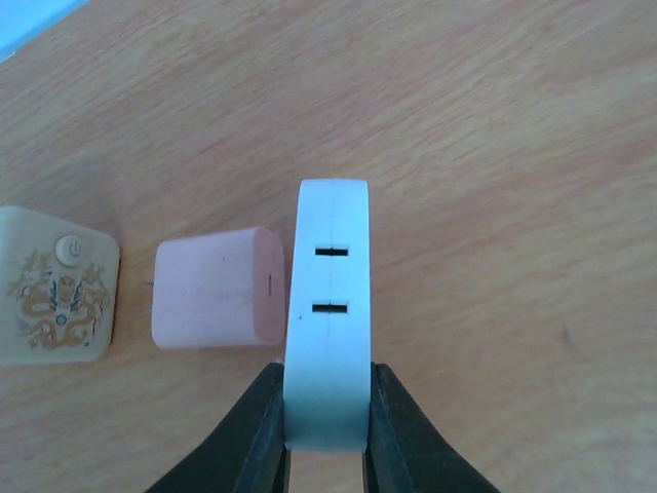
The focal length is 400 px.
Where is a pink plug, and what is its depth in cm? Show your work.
Location: (217, 289)
Endpoints: (216, 233), (219, 346)
Size in the image = √((219 − 216)² + (346 − 233)²) = 113 px
True size ≈ 4.0 cm
Depth = focal length × true size / size in the image = 400 × 4.0 / 113 = 14.2 cm
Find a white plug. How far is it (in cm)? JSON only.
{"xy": [326, 267], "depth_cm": 8.5}
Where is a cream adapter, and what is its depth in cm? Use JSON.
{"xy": [56, 287], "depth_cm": 15.5}
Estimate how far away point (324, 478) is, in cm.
14.0
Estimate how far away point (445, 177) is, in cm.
15.2
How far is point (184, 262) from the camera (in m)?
0.15
